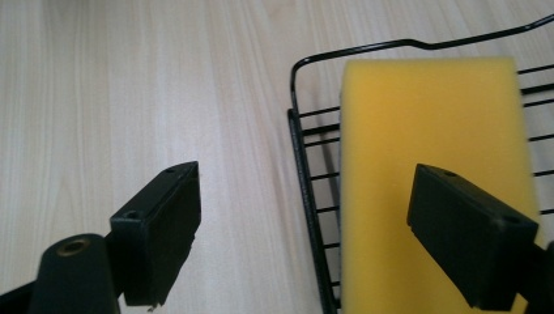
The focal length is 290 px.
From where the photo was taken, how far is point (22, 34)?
9.44 inches

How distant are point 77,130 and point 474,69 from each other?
25.3 centimetres

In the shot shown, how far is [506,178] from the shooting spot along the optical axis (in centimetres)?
11.3

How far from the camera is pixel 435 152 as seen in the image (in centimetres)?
11.9

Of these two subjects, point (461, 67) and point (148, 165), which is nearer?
point (461, 67)

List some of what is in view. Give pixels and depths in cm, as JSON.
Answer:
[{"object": "sponge", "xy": [423, 149], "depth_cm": 11.9}]

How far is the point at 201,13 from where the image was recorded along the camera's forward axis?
22.4cm

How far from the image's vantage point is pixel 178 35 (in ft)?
0.726

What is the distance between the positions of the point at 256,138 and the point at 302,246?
7.7cm

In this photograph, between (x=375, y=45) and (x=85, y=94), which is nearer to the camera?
(x=375, y=45)

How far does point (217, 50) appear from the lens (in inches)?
8.43

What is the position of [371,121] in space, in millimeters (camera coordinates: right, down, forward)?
(41, -15, 123)

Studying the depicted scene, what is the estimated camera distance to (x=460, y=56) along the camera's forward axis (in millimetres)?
191

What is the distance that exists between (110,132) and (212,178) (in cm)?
8.7

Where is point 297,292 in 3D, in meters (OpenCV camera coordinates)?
(0.012, 0.081, 0.169)

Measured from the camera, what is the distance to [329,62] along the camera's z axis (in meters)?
0.201

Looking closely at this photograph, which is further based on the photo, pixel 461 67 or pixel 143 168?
pixel 143 168

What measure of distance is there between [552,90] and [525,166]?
0.107 metres
